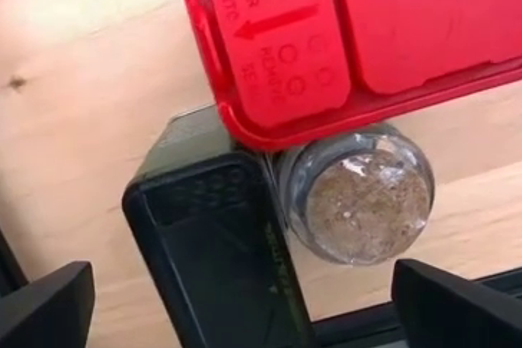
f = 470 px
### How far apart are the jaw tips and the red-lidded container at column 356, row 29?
Estimated at 2 inches.

